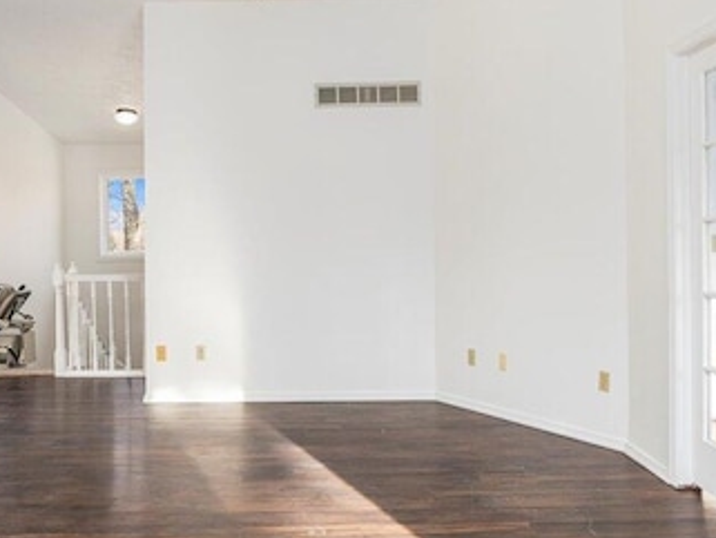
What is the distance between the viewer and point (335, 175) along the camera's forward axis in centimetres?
550

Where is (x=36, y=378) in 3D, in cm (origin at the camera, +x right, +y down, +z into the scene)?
(-282, 96, 645)

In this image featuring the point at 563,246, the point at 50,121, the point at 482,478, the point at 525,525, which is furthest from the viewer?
the point at 50,121

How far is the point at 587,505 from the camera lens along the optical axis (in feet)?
10.8

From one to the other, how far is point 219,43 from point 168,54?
1.27ft

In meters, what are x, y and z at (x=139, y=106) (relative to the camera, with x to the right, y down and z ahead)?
(-2.42, -1.80, 8.11)

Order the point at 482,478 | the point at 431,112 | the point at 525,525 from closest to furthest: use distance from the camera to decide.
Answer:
the point at 525,525, the point at 482,478, the point at 431,112

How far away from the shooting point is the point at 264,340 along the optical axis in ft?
18.1

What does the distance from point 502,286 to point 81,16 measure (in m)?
3.79

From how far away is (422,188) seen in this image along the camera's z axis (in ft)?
18.0

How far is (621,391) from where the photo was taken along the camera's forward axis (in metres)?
4.11

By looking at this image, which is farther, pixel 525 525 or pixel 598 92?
pixel 598 92

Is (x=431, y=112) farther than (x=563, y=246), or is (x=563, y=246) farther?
(x=431, y=112)

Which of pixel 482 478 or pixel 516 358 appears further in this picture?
pixel 516 358

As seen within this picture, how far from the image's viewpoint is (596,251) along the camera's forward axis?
4.20m

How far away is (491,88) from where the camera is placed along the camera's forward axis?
4.89 metres

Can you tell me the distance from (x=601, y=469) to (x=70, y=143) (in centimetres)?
797

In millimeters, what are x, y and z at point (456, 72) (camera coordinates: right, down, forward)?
(682, -1378, 5223)

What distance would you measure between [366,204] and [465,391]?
1.51 meters

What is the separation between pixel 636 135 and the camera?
12.8 feet

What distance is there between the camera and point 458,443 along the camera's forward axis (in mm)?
4315

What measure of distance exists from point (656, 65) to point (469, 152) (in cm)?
163

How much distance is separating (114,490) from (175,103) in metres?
2.99
